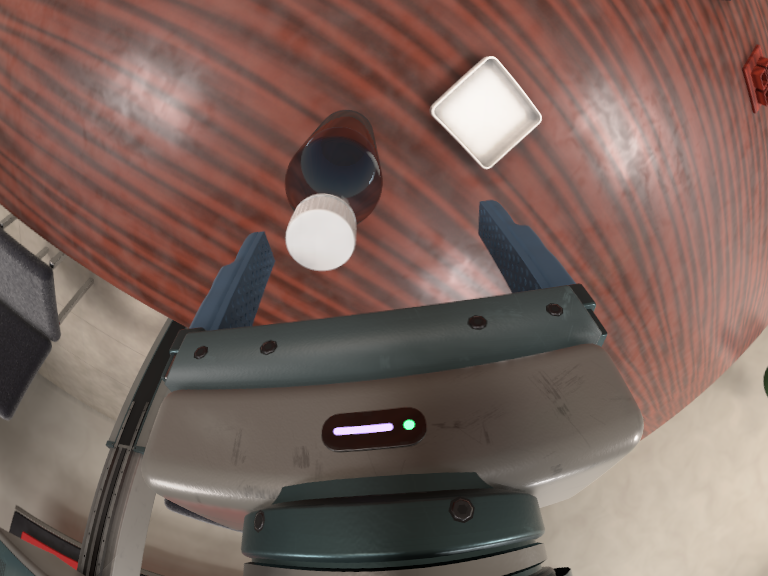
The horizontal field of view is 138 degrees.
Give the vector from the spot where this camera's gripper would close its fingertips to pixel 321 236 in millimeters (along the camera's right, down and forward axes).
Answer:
(-22, 7, -24)

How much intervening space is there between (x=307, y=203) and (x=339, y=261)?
1.21 inches

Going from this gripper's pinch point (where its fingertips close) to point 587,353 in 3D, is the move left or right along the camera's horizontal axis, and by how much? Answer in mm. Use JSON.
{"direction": "right", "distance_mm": 50}

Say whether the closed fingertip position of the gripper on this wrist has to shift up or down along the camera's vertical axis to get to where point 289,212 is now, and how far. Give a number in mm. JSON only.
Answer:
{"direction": "up", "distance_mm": 72}

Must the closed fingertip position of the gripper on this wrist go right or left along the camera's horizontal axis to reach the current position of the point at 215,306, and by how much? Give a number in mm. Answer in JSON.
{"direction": "left", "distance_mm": 58}

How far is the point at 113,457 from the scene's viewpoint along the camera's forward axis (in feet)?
1.624

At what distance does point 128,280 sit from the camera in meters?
0.450

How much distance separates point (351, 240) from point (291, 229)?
0.027 m

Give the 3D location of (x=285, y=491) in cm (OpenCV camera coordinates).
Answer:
(-1.7, 3.5, 4.5)

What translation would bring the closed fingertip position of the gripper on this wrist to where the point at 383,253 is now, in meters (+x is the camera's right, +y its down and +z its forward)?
(0.005, -0.020, 0.298)

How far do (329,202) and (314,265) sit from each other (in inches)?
1.18

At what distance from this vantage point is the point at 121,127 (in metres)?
0.297

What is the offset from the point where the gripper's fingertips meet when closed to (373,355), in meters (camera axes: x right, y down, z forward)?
(0.003, 0.044, -0.093)

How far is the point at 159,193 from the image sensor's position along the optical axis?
1.205ft

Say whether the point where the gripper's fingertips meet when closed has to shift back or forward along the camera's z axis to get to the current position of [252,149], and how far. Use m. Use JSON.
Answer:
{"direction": "forward", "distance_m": 0.190}

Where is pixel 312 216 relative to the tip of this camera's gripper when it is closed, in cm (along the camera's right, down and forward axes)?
(-2.5, -0.1, -3.0)

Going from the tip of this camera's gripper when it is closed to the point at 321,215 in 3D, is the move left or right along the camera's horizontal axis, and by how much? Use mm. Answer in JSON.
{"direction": "left", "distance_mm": 21}

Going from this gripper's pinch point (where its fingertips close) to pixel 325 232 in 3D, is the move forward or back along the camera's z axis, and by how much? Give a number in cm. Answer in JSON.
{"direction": "back", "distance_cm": 2.5}

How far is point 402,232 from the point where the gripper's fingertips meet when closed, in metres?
0.285

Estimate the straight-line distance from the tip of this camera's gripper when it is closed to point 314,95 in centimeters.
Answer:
26.2
